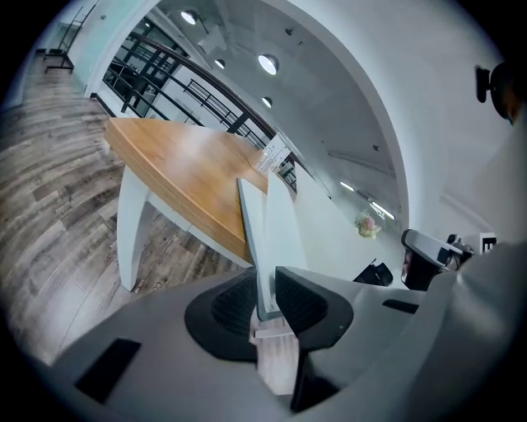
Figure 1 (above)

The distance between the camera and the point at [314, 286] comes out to 71 millimetres.
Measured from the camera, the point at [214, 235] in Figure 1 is 110 millimetres away.
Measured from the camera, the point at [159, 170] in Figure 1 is 84 millimetres away.
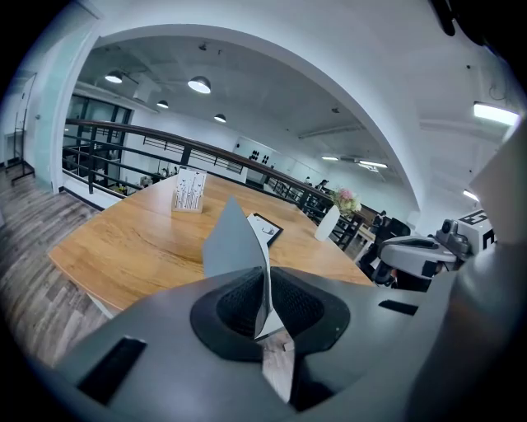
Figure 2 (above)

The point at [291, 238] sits 532 millimetres from the camera.
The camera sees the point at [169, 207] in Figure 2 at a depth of 350 millimetres.
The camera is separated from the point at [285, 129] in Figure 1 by 5365 millimetres.
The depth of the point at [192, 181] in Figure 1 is 114 millimetres.
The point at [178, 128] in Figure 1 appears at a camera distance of 163 millimetres.
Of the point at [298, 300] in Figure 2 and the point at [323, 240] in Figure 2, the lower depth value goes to the point at [298, 300] in Figure 2.
